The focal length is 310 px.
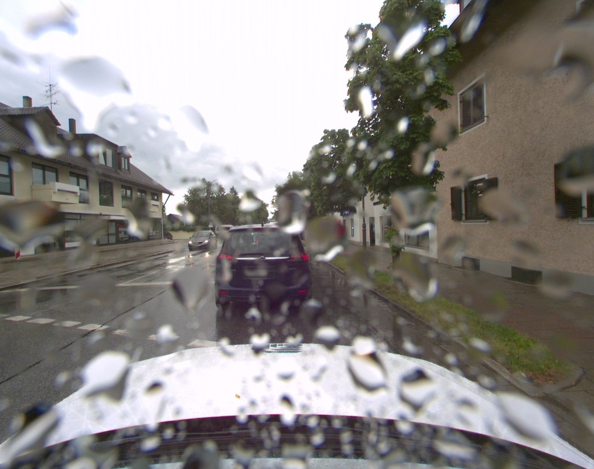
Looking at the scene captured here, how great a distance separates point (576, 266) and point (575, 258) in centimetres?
17

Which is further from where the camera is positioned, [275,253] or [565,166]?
[565,166]

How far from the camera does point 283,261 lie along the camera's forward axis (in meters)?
5.30

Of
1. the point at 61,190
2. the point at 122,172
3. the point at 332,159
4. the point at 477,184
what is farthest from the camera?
the point at 122,172

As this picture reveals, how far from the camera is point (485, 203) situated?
9310mm

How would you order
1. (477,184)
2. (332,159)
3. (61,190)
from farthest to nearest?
(61,190) > (332,159) > (477,184)

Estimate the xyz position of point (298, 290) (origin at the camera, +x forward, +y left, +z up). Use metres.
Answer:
(5.28, 0.01, -0.94)

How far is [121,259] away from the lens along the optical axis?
1640 centimetres

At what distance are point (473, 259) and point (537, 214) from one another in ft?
9.41

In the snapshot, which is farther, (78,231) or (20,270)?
(78,231)

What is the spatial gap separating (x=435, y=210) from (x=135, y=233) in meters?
28.4

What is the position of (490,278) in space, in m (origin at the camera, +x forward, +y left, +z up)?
(8.61, -5.03, -1.12)

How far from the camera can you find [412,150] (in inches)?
240

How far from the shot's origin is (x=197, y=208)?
53706mm

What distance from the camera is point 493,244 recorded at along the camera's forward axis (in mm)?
9225

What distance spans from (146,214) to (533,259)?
33.5 meters

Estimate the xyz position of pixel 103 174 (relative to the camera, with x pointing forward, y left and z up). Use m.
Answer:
(23.19, 15.42, 4.67)

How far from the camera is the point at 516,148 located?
817cm

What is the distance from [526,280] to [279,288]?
6.55 metres

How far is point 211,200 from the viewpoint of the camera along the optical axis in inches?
2330

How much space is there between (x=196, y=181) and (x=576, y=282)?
5570 cm

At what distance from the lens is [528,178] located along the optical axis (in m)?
7.79

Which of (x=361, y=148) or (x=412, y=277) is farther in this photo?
(x=412, y=277)
